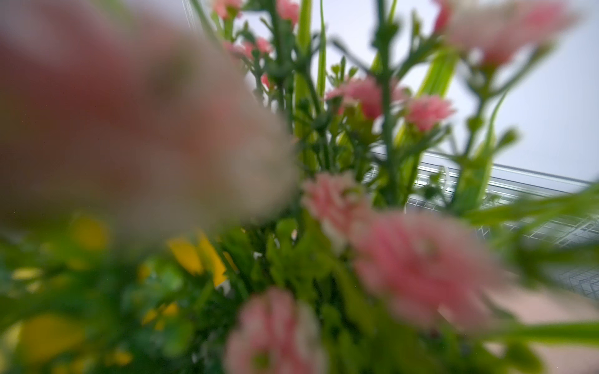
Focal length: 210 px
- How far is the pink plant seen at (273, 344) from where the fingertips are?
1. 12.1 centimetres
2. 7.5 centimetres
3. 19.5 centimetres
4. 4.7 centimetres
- 4.
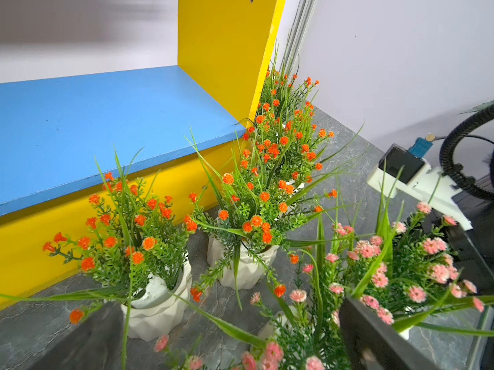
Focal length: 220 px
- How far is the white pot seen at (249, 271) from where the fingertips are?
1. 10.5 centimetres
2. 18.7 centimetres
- 2.
